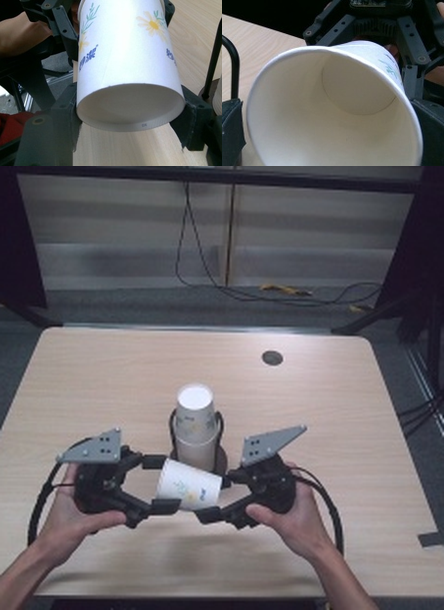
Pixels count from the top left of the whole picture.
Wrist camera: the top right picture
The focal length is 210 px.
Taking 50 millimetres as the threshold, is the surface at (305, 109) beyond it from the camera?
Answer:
Yes.
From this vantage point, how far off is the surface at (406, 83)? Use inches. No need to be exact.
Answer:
It's 5 inches away.
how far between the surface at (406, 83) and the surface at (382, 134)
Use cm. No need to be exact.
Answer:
About 4 centimetres, straight-line.
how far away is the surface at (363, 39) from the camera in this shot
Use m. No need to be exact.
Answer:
Approximately 0.20 metres.
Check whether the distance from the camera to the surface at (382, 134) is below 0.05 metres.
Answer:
No.
